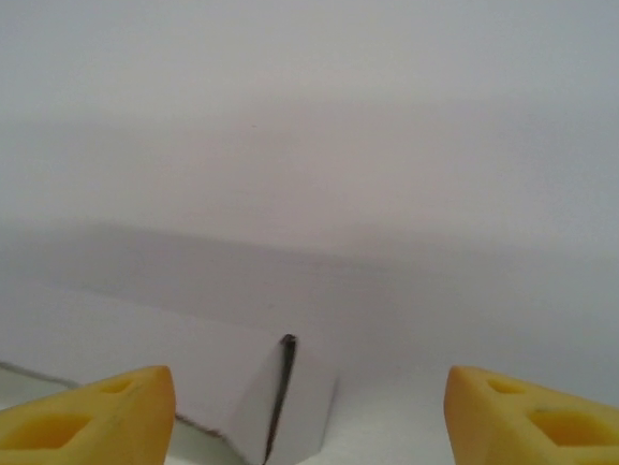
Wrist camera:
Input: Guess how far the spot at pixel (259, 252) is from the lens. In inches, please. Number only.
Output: 10.0
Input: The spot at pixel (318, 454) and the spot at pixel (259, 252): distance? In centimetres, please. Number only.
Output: 11.3
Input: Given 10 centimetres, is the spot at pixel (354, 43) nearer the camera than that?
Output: no
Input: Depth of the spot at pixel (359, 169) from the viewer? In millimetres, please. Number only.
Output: 265
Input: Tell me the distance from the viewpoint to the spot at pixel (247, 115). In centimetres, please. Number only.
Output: 30.1
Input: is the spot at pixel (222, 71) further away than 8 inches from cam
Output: yes
